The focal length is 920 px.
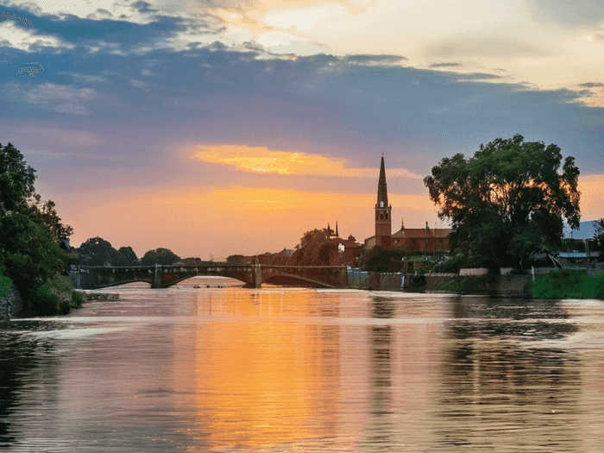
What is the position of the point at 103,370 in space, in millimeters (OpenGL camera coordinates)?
(-6746, -4909, -31344)

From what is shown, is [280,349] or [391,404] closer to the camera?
[391,404]

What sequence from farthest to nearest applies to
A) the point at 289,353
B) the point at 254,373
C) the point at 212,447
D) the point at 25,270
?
the point at 25,270 → the point at 289,353 → the point at 254,373 → the point at 212,447

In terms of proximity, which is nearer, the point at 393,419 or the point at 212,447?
the point at 212,447

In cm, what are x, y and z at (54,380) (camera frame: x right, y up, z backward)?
(-750, -469, -2792)

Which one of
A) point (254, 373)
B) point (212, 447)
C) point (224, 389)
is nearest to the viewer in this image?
point (212, 447)

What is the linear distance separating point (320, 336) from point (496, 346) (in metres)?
12.2

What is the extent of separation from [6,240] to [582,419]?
201 feet

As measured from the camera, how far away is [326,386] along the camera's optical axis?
26922 mm

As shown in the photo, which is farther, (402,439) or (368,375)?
(368,375)

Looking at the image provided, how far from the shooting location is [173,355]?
38.0 metres

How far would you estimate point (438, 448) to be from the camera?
54.1 feet

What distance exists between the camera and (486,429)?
18.5 meters

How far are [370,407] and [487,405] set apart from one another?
280cm

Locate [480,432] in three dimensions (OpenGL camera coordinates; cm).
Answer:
(350, -405, -1806)

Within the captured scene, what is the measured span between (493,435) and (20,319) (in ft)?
194

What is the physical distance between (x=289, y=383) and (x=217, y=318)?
51.0 metres

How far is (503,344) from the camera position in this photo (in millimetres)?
44156

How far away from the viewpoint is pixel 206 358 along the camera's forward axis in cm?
3678

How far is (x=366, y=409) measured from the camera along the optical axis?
2180 centimetres

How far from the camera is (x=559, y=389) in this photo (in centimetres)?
2538

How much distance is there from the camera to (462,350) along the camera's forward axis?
133 feet

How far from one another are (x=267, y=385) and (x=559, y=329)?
1332 inches
